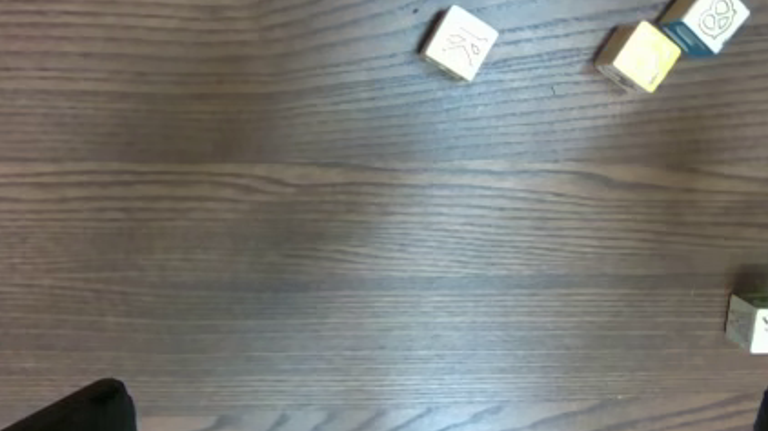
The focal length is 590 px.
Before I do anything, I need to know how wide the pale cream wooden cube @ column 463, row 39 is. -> 3.0 cm.
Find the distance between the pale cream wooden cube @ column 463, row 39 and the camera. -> 31.4 cm.
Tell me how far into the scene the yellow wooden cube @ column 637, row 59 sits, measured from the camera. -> 32.7 cm.
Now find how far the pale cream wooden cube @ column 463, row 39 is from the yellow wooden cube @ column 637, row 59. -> 9.9 cm.
